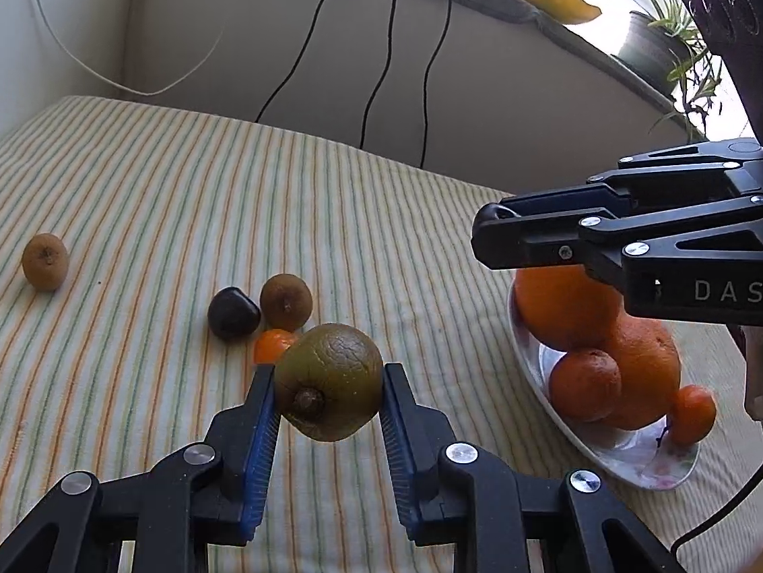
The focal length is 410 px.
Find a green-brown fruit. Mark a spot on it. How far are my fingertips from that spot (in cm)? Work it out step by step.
Where the fingertips would meet: pixel (329, 374), depth ≈ 13.1 cm
Green-brown fruit: pixel (328, 379), depth ≈ 10.4 cm
Forward = object depth − fingertip depth = 10.4 − 13.1 = -2.7 cm
Right of the fingertips ≈ 0.0 cm
Down from the fingertips ≈ -0.6 cm
Total distance = √(forward² + right² + down²) = √((-2.7)² + 0.0² + (-0.6)²) = 2.8 cm
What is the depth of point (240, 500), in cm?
6.9
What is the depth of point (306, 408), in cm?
10.2
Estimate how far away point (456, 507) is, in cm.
6.7
